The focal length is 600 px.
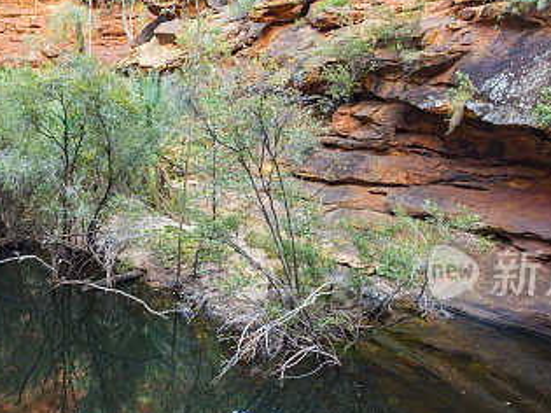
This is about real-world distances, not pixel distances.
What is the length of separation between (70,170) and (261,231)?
314 centimetres

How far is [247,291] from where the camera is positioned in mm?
7878

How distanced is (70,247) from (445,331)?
5783mm

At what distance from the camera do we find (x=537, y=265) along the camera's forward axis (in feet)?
30.2

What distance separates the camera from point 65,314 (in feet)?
28.2

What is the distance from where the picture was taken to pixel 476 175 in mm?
10589

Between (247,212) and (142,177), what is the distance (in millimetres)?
1874

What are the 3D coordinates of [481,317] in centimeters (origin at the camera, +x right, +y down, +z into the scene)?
(260, 155, 895)

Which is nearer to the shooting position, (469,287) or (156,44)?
(469,287)

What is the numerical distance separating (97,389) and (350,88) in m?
7.28

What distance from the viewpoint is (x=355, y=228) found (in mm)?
7879

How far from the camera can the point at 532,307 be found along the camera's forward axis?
8834 mm

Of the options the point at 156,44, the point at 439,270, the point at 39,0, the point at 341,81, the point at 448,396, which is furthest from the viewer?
the point at 39,0

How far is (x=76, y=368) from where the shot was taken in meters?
7.20

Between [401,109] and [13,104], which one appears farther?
[401,109]

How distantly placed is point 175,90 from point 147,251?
330 cm

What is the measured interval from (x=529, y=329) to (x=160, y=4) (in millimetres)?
19108

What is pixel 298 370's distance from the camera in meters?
7.42

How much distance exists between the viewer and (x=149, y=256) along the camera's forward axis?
987 cm

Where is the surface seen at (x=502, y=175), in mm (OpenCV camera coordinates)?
(3201, -378, 10393)

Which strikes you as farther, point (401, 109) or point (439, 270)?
point (401, 109)

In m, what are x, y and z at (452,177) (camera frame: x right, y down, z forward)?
(2.60, -0.38, 10.75)

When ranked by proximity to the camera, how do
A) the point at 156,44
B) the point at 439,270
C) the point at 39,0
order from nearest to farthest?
the point at 439,270, the point at 156,44, the point at 39,0
